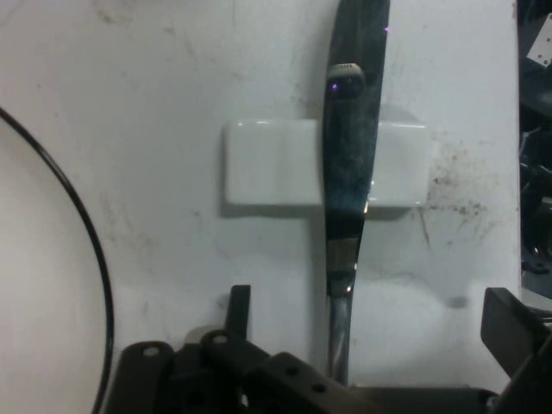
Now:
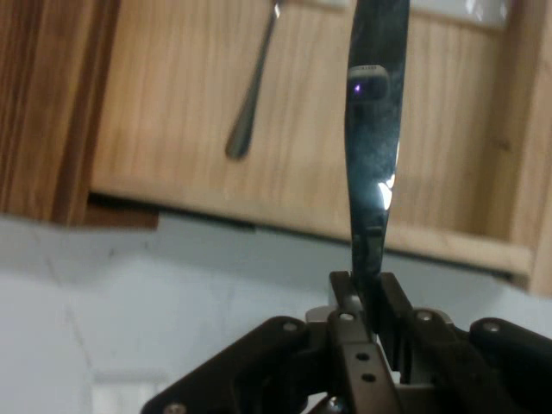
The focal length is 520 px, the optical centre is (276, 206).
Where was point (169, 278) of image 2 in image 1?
out of view
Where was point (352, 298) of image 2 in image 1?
on the gripper
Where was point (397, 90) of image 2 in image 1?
moved
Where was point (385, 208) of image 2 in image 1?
moved
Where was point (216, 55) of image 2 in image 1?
out of view
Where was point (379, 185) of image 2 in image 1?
moved
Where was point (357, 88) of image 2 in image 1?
moved
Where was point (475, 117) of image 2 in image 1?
out of view
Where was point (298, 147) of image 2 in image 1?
out of view
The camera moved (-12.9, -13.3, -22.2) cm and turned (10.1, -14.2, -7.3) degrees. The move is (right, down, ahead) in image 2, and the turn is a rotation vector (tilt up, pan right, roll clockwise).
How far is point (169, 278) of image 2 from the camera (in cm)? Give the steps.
In image 1: out of view, so can't triangulate
Depth by eye ≈ 47.2 cm
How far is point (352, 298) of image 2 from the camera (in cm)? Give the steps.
In image 1: it moves with the camera, so can't triangulate
Depth by eye ≈ 16.2 cm
